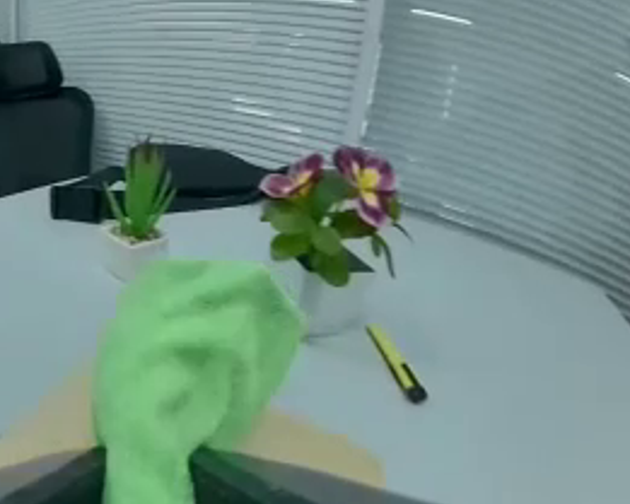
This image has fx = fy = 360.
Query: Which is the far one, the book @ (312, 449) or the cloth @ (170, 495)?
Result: The book
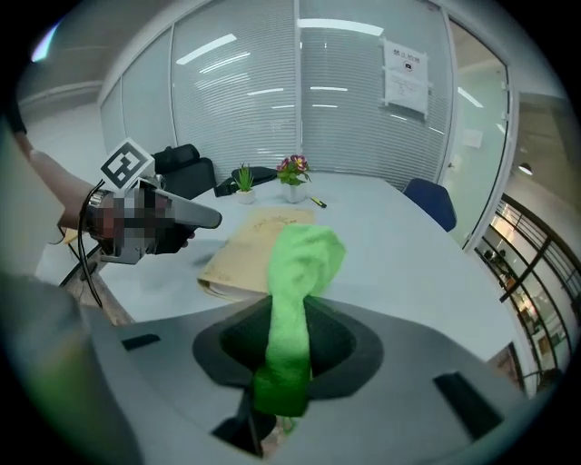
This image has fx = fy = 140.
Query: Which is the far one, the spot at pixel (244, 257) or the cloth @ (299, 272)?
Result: The spot at pixel (244, 257)
